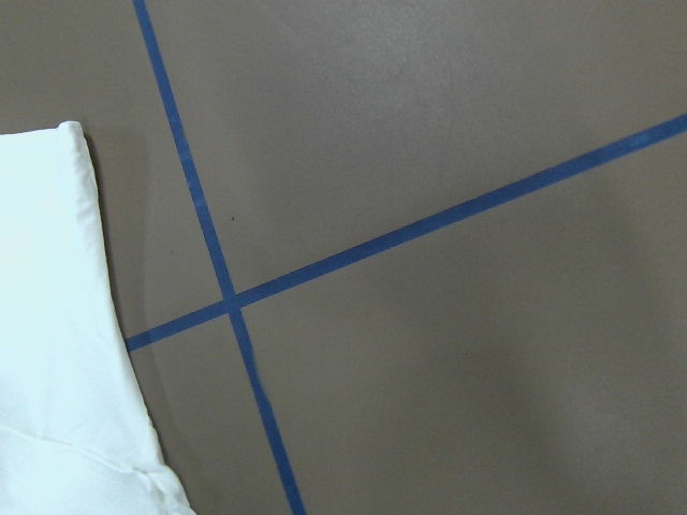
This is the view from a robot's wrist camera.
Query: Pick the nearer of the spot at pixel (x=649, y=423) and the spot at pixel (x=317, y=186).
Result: The spot at pixel (x=649, y=423)
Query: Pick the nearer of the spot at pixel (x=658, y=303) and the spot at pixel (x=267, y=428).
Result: The spot at pixel (x=658, y=303)
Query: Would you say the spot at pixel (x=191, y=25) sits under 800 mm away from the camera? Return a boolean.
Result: True
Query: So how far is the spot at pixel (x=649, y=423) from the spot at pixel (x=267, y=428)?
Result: 235 mm
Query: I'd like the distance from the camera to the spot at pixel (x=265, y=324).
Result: 345 mm
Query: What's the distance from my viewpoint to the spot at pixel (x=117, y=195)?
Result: 382 mm
